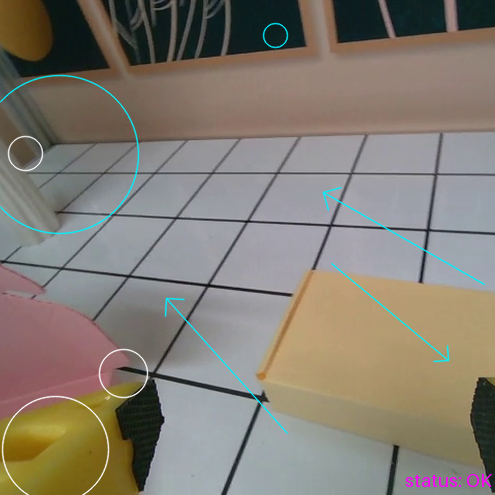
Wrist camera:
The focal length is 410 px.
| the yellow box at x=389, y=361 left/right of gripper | right |
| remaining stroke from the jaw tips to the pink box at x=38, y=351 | 5 inches |
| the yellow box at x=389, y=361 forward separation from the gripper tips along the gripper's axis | 5 inches |
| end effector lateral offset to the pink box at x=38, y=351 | left: 7 inches |
